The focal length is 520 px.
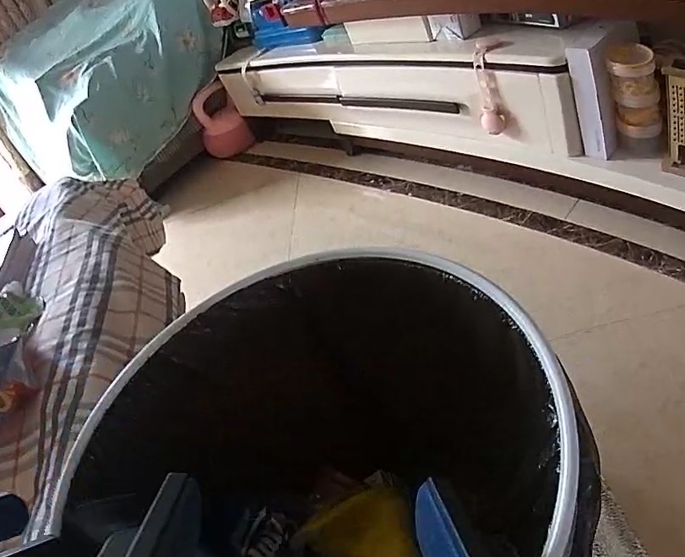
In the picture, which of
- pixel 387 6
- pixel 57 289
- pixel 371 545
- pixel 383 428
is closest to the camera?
pixel 371 545

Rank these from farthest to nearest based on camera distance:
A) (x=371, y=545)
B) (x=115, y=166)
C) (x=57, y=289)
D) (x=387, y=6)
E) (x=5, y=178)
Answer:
1. (x=5, y=178)
2. (x=115, y=166)
3. (x=387, y=6)
4. (x=57, y=289)
5. (x=371, y=545)

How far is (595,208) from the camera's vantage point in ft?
2.988

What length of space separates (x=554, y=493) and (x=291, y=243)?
1.093 metres

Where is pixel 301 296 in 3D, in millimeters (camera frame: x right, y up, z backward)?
(-18, -8, -228)

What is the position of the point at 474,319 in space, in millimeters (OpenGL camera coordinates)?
(48, -14, -186)

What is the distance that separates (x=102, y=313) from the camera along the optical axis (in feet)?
1.096

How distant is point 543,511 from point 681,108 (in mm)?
834

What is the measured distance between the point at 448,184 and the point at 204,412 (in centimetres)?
98.4

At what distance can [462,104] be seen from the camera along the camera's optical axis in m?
0.975

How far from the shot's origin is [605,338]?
71.2 cm

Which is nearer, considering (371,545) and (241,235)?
(371,545)

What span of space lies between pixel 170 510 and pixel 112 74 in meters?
1.643

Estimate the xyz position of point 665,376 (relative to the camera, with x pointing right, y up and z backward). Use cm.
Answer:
(46.3, -12.2, -62.8)

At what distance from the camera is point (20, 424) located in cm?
25.9

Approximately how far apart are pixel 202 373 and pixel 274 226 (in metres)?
1.061

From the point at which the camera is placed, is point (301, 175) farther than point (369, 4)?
Yes

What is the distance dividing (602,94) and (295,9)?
28.09 inches

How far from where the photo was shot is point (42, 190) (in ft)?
1.975

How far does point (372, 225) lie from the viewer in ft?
3.705

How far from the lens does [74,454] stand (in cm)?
19.3

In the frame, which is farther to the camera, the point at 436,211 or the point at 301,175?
the point at 301,175

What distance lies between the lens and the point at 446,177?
1.152 m
